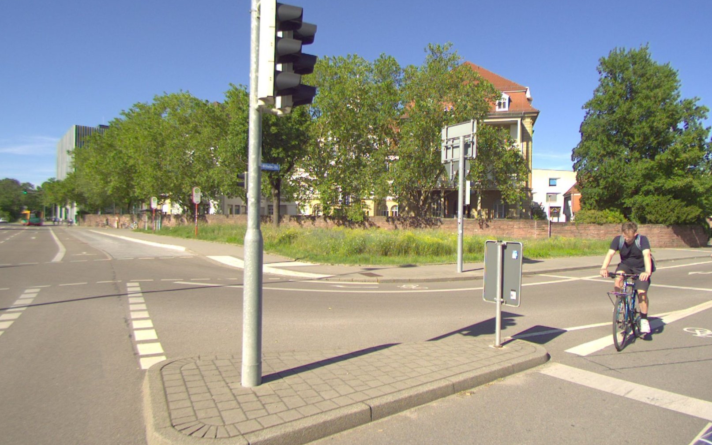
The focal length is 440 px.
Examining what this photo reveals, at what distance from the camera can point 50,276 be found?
11.2 m

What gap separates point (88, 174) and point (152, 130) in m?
12.6

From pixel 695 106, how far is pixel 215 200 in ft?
222

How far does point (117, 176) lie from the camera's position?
57369 mm

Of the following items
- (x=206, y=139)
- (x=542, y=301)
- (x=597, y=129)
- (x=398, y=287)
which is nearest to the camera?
(x=542, y=301)

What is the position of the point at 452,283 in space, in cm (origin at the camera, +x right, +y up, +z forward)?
(281, -171, 1267)

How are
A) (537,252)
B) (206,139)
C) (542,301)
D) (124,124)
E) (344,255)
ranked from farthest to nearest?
(124,124)
(206,139)
(537,252)
(344,255)
(542,301)

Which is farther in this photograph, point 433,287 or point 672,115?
point 672,115

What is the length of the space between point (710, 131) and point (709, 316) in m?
47.3

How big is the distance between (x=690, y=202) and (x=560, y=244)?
26.2 metres

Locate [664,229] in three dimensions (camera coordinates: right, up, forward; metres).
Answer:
(30.51, -0.68, 42.93)

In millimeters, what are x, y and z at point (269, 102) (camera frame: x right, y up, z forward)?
(-717, 951, 3630)

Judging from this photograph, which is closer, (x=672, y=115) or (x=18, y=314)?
(x=18, y=314)

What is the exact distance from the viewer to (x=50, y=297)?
27.6ft

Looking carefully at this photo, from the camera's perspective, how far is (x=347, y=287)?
11.2m

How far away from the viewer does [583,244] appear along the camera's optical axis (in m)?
29.4

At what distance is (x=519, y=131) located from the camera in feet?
169

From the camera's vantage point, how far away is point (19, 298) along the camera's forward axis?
8.29 m

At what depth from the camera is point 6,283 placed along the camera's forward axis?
1005 cm

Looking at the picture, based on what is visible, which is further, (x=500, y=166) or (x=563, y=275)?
(x=500, y=166)

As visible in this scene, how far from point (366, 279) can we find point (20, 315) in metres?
8.31

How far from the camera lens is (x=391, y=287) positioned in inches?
452

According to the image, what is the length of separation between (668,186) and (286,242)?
1621 inches
